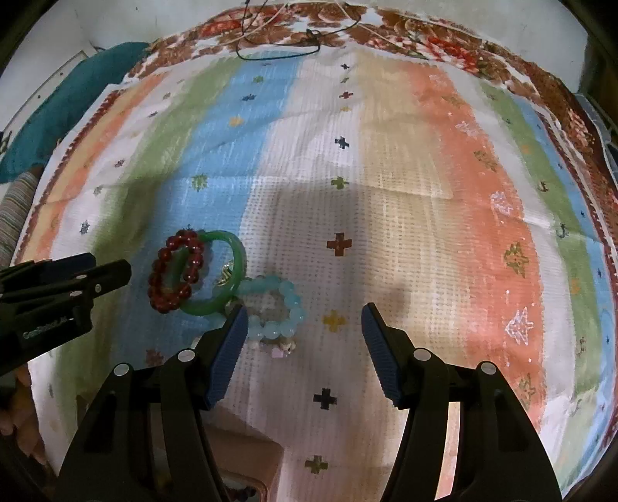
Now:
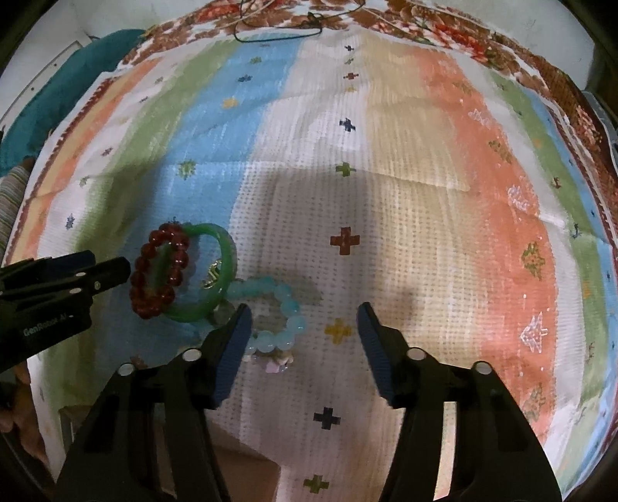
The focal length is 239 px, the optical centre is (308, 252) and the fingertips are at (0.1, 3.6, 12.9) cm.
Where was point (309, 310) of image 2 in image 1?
[308, 303]
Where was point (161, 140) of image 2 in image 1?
[173, 155]
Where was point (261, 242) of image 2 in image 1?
[267, 246]
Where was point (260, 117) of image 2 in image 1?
[264, 136]
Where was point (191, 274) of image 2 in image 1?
[205, 275]
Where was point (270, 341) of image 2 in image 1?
[276, 329]
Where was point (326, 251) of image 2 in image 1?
[323, 253]
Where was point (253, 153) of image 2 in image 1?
[259, 168]
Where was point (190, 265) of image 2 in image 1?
[204, 266]
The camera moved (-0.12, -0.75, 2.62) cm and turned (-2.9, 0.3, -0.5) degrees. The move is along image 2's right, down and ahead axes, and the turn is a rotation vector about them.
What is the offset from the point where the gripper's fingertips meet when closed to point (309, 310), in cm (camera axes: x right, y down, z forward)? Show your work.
Same point in image 1: (308, 303)
Lens distortion: small
Corrected for the turn = (308, 303) rotated by (2.9, -0.3, 0.5) degrees = (306, 290)
Shift in y = 290 - 310 = -20 px
Pixels from centre = 290 - 252 = 38 px
Depth = (focal length · move down - pixels from centre · move ahead) / shift = (239 · (-0.75) - 38 · 2.62) / (-20) = (-179.25 - 99.56) / (-20) = -278.81 / (-20) = 13.9 cm
Right of the camera = (x - centre x) · depth / focal length = (309 - 308) · 13.9 / 239 = 0.1 cm
Down from the camera = (y - centre y) · depth / focal length = (310 - 252) · 13.9 / 239 = 3.4 cm
From the fingertips = (right, down, depth) - fingertips = (0.1, 3.4, 13.9) - (0.1, 3.6, 12.9) = (0.0, -0.2, 1.0) cm
Between the fingers? maybe
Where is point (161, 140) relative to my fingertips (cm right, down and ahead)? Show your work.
Same point in image 1: (173, 155)
Lens distortion: too large to triangulate
Estimated depth ≈ 21.2 cm
Right of the camera ≈ -16.8 cm
Down from the camera ≈ -12.8 cm
From the fingertips = (right, down, depth) - fingertips = (-16.8, -12.8, 21.2) - (0.1, 3.6, 12.9) = (-16.9, -16.4, 8.3) cm
Between the fingers? no
